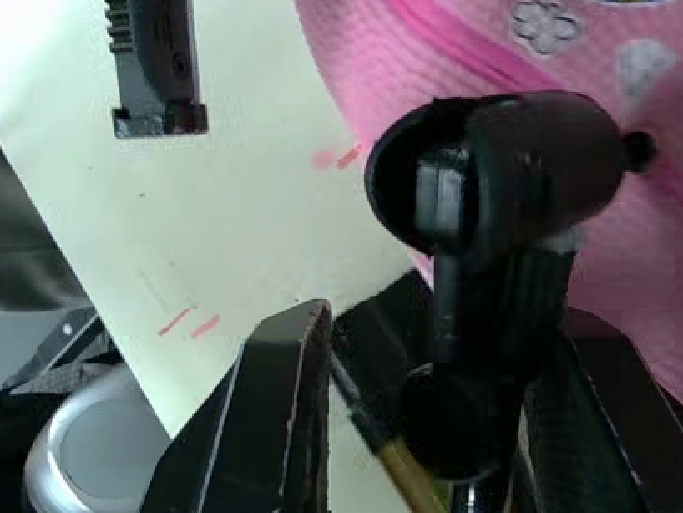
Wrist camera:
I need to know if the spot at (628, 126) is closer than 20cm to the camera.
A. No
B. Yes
B. Yes
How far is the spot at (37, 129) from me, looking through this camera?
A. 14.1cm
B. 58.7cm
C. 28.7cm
C. 28.7cm
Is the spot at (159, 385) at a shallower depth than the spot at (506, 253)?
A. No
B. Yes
A. No
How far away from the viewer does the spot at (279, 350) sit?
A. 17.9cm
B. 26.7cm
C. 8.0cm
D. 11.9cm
C. 8.0cm
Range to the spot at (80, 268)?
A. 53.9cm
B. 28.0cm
B. 28.0cm
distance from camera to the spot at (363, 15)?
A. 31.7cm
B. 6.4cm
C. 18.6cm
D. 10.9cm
D. 10.9cm
